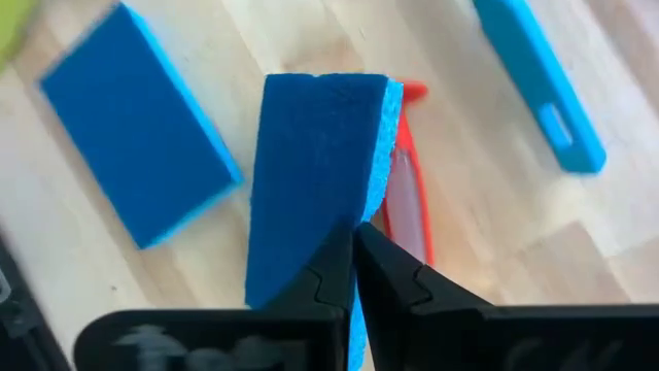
If you widened the canvas to add room next to the blue sponge seen at (145,137) on the side away from the red brush seen at (406,205), which edge would you extend, left or right?
[1] right
[2] left
2
If the image centre were the origin and the x-axis pointed left, would the blue sponge seen at (145,137)'s x value be positive or negative?
[1] positive
[2] negative
1
Turn the image a quarter turn anticlockwise: which of the red brush seen at (406,205) or the blue sponge seen at (145,137) is then nearer the right-hand edge?
[1] the blue sponge
[2] the red brush
2
